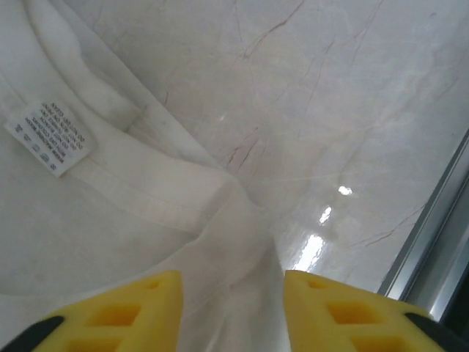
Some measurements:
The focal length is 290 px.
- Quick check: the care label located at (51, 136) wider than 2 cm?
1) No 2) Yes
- 2)
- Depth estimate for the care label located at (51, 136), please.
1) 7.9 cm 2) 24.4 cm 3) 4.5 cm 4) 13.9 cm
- 4)
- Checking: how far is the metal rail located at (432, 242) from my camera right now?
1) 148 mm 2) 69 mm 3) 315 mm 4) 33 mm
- 1)
